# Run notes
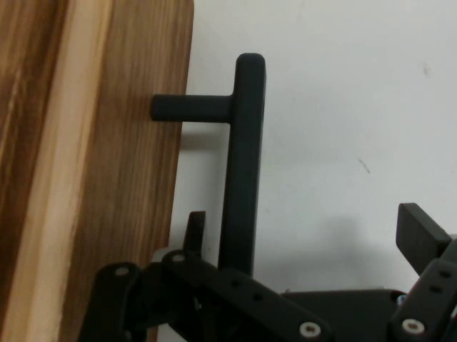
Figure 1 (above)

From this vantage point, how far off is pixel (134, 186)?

191 millimeters.

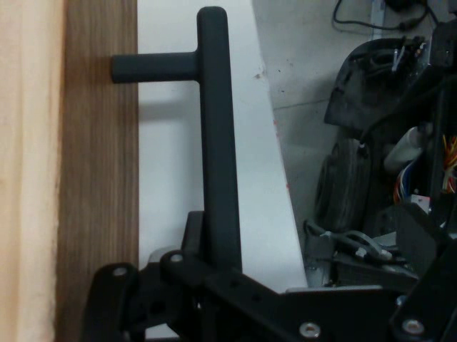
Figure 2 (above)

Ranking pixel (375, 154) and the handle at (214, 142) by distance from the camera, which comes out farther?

Pixel (375, 154).

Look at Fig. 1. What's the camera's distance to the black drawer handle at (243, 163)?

191 millimeters.

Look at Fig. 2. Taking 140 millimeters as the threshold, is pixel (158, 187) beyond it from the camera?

Yes.

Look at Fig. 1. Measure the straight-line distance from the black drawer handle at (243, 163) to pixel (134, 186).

49 millimeters.

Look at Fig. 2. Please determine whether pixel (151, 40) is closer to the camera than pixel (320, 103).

Yes.

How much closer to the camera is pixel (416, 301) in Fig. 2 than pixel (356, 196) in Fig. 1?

131 millimeters.

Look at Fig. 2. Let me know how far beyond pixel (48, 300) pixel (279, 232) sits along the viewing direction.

131 millimeters.

